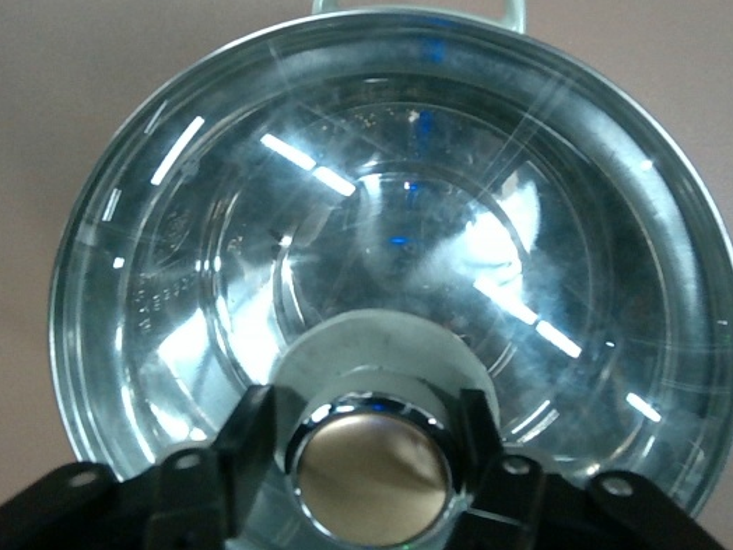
**With two side-by-side cameras at this spot, which would have the bigger pixel offset between views: the lid at pixel (409, 223) or the copper-coloured knob at pixel (365, 482)?**
the copper-coloured knob

**Which is safer from a crop that removes the top part of the photo, the lid at pixel (409, 223) or the copper-coloured knob at pixel (365, 482)?**
the copper-coloured knob

**Cropping in from just one edge, from which edge, top or bottom, would the lid at pixel (409, 223) survive longer than the copper-coloured knob at pixel (365, 482)?**
bottom

